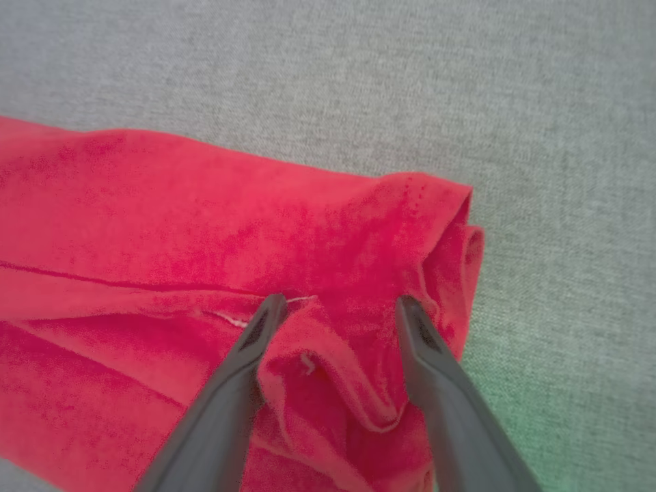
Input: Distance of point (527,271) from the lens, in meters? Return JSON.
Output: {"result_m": 0.105}
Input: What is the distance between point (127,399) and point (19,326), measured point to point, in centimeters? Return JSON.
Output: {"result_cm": 4.8}
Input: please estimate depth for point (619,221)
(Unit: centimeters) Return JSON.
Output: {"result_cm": 10.5}
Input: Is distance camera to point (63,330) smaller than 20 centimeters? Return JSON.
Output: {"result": true}
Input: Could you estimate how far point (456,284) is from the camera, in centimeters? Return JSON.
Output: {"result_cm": 9.8}
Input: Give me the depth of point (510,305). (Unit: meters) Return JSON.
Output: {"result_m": 0.103}
